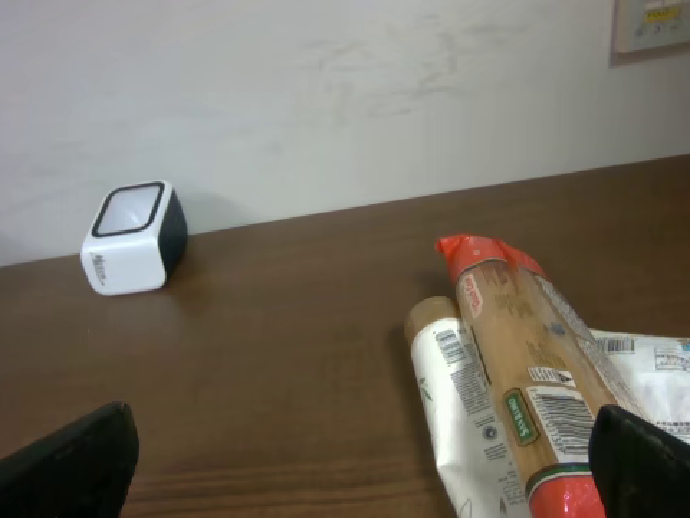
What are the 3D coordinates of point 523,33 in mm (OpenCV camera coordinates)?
(203, -255, 517)

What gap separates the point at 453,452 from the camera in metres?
0.26

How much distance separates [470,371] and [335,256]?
0.26 meters

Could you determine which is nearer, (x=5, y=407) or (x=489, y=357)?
(x=489, y=357)

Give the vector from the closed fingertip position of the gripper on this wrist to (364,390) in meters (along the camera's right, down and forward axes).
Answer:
(0.011, 0.061, 0.243)

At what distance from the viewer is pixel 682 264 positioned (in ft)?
1.30

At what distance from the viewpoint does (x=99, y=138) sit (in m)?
0.58

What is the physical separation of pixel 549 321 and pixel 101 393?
0.35 metres

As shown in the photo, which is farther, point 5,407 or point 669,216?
point 669,216

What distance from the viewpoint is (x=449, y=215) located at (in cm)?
56.1

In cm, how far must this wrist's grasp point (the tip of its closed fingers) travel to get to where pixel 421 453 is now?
21.0

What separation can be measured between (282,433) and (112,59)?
0.47m

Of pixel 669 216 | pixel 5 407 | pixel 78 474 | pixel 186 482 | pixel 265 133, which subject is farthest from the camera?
pixel 265 133

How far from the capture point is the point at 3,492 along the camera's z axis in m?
0.06

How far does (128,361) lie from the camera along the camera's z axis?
419mm

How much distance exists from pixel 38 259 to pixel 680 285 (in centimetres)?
77.2

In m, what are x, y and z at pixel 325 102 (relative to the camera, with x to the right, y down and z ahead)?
(-0.023, -0.186, 0.557)

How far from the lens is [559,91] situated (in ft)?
1.81

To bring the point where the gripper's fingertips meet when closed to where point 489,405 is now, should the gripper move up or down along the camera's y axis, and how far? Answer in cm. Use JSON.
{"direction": "down", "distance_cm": 5.0}

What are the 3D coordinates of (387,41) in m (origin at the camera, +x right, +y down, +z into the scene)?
(0.048, -0.245, 0.522)

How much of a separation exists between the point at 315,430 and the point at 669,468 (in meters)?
0.27

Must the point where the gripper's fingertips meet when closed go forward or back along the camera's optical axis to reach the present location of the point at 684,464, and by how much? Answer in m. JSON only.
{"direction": "back", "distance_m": 0.028}

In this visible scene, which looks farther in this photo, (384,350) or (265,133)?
(265,133)

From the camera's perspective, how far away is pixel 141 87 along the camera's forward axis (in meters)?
0.55

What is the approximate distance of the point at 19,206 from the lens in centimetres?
63.3

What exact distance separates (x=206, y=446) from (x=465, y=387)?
0.584ft

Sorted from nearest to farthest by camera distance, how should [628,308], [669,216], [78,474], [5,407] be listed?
[78,474], [628,308], [5,407], [669,216]
